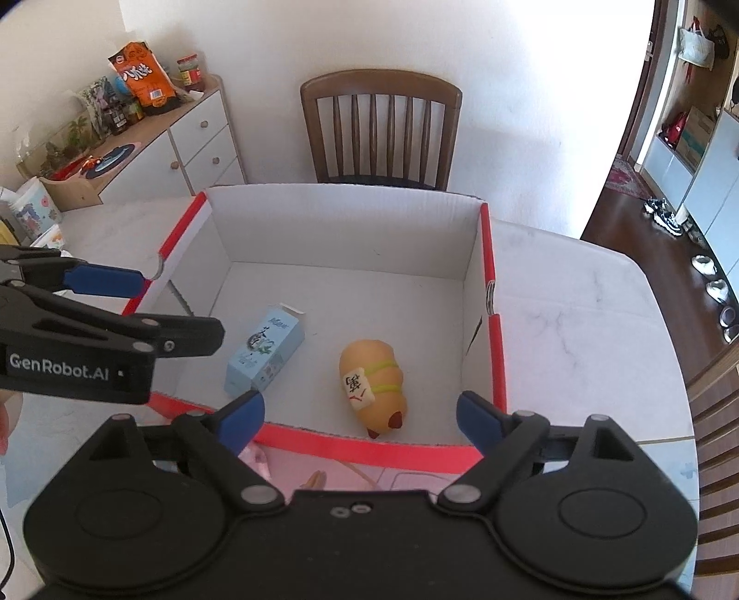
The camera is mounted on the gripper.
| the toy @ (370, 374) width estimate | 5 centimeters. |
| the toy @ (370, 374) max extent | 8 centimeters. |
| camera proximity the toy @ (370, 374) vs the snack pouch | The toy. |
